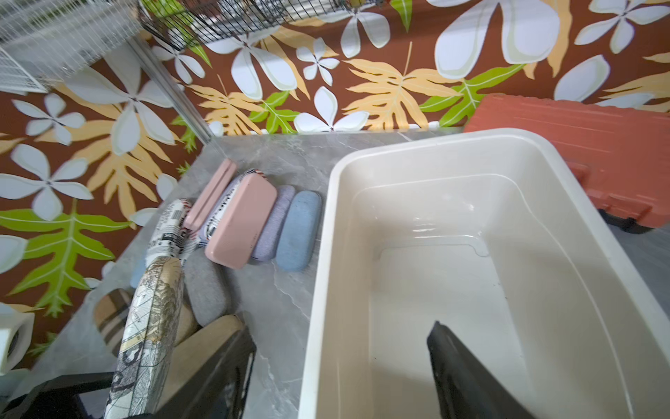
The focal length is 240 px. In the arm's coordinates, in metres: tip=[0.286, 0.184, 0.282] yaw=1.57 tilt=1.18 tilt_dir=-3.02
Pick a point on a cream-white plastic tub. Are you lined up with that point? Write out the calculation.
Cream-white plastic tub: at (466, 236)
Going straight down, the gripper lands at: (393, 395)
Gap right in the picture ≈ 0.142 m
Gap up in the picture ≈ 0.186 m
Picture right, in the arm's axes = (cos(yaw), sin(yaw)) = (cos(1.57), sin(1.57)) = (0.001, 1.000)
Picture up, in the arm's axes = (-sin(yaw), cos(yaw)) = (-1.000, 0.001)
Move = gap right × picture right + gap up × picture up = 0.142 × (0.001, 1.000) + 0.186 × (-1.000, 0.001) = (-0.186, 0.142) m
Target = tip + move = (0.286, 0.184) + (-0.186, 0.142) = (0.100, 0.326) m
Distance to move = √((-0.186)² + 0.142²) = 0.234 m
Lined up (within 0.02 m)? 0.234 ≥ 0.02, so no
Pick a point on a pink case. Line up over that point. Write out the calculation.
Pink case: at (240, 226)
Going straight down, the gripper lands at: (393, 395)
Gap right in the picture ≈ -0.226 m
Gap up in the picture ≈ 0.225 m
Picture right, in the arm's axes = (cos(yaw), sin(yaw)) = (cos(1.57), sin(1.57)) = (0.001, 1.000)
Picture up, in the arm's axes = (-sin(yaw), cos(yaw)) = (-1.000, 0.001)
Move = gap right × picture right + gap up × picture up = -0.226 × (0.001, 1.000) + 0.225 × (-1.000, 0.001) = (-0.225, -0.226) m
Target = tip + move = (0.286, 0.184) + (-0.225, -0.226) = (0.061, -0.042) m
Distance to move = √((-0.225)² + (-0.226)²) = 0.319 m
Lined up before the move (within 0.02 m)? 0.319 ≥ 0.02, so no
